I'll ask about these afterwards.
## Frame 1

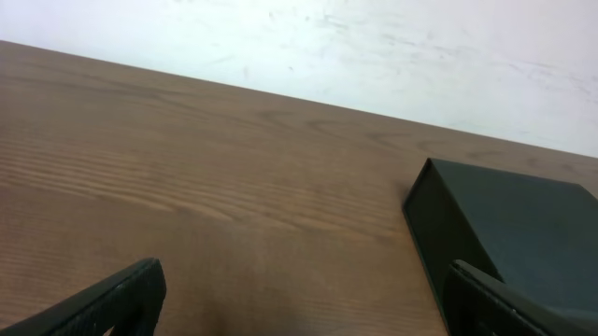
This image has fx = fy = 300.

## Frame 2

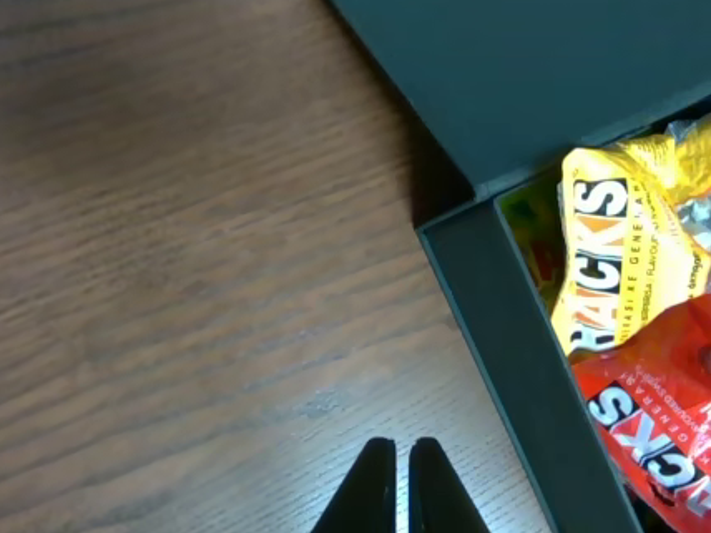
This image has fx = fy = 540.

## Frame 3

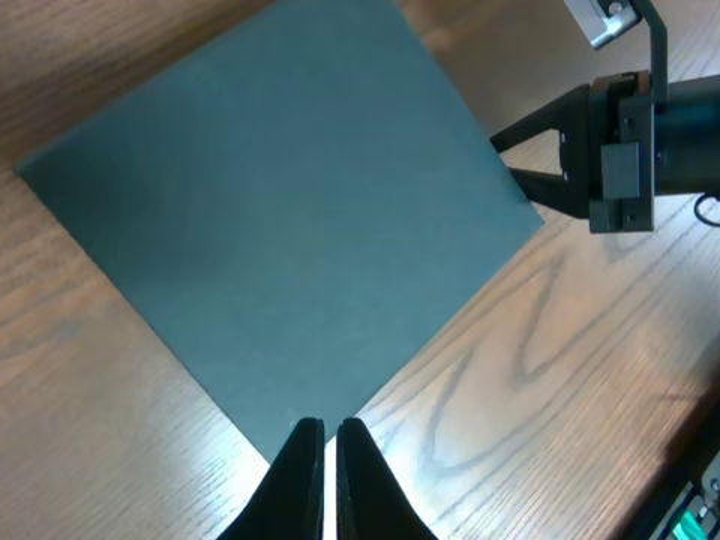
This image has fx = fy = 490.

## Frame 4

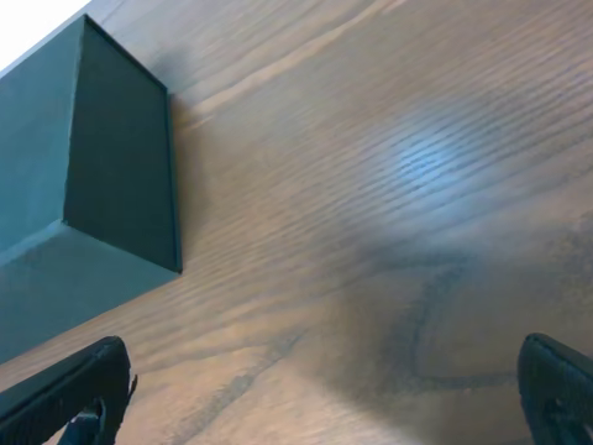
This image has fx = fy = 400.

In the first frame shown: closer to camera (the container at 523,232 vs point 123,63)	The container at 523,232.
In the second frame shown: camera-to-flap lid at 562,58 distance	213 mm.
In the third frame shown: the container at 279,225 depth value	227 mm.
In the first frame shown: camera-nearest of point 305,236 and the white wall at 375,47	Point 305,236.
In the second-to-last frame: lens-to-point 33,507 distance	250 mm.
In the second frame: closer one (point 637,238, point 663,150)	Point 637,238.
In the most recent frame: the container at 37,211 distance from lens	201 mm.
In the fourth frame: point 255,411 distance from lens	193 mm.
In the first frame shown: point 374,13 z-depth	543 mm.
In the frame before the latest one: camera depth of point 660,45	232 mm.
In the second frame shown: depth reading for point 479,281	225 mm.
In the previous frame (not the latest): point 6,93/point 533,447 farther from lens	Point 533,447.
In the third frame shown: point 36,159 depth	190 mm.
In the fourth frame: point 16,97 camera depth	276 mm.
